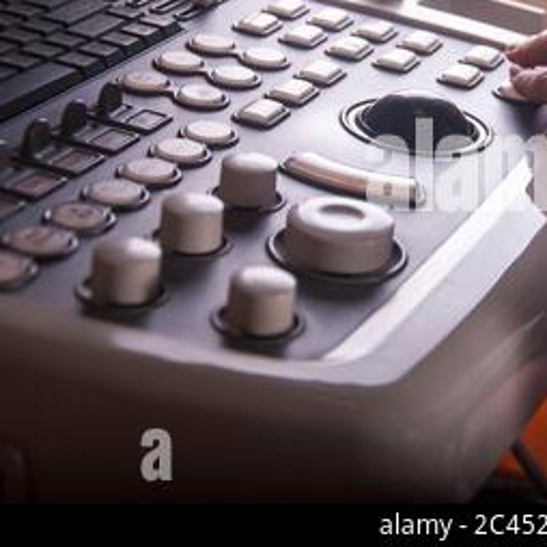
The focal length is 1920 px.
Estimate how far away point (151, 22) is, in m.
0.885
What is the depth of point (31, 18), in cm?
85.6
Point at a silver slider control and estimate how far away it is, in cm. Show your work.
Position in the image: (354, 179)
Opposite edges: (285, 162), (421, 197)
Size in pixels = √((421 − 285)² + (197 − 162)²) = 140 px
Actual size ≈ 5.7 cm
Distance = focal length × actual size / size in pixels = 1920 × 5.7 / 140 = 78.2 cm
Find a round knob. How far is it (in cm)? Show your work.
Position in the image: (418, 121)
Opposite edges: (362, 113), (472, 130)
Size in pixels = √((472 − 362)² + (130 − 113)²) = 111 px
Actual size ≈ 4.8 cm
Distance = focal length × actual size / size in pixels = 1920 × 4.8 / 111 = 83.0 cm
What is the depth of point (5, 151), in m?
0.754
